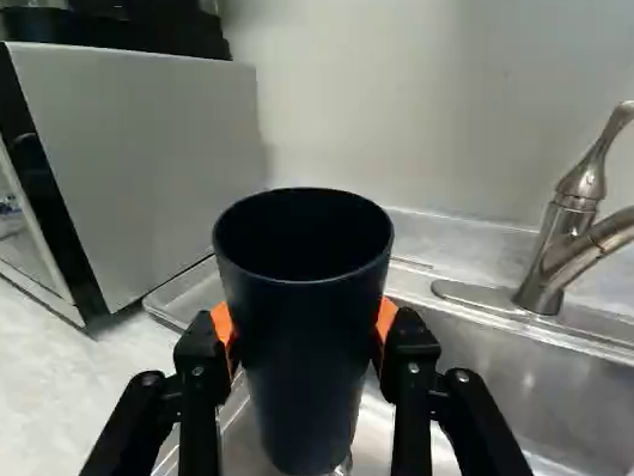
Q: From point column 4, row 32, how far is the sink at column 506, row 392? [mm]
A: 702 millimetres.
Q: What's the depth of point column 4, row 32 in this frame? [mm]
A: 248 millimetres.
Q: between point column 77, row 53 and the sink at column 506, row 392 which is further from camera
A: The sink at column 506, row 392.
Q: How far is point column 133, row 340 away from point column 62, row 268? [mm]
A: 120 millimetres.
